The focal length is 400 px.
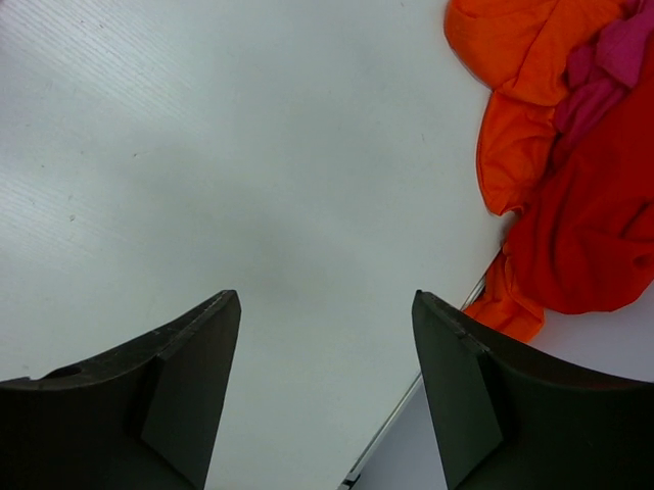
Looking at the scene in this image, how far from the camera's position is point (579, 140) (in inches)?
15.81

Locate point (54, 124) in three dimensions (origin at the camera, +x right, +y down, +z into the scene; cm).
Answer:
(-19.3, -8.6, 28.6)

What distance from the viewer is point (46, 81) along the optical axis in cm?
27.8

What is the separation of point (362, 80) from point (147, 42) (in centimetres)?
17.9

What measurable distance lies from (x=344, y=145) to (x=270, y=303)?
0.544 feet

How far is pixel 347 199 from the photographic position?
0.390m

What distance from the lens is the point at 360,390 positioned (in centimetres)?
46.1

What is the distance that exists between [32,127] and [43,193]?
0.047 meters

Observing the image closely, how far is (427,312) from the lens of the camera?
127mm

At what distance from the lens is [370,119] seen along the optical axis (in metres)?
0.377

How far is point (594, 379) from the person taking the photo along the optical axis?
6.6cm

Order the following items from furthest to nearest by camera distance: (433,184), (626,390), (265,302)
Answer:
(433,184), (265,302), (626,390)

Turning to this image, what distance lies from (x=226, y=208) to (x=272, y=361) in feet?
0.539

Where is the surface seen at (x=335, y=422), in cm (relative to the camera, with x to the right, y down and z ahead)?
(1.4, 20.6, 46.1)

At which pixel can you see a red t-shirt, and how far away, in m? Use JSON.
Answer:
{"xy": [598, 225], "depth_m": 0.397}

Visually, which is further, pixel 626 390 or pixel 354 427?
pixel 354 427

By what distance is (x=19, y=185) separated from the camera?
0.945 feet

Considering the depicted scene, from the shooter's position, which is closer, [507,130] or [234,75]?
[234,75]
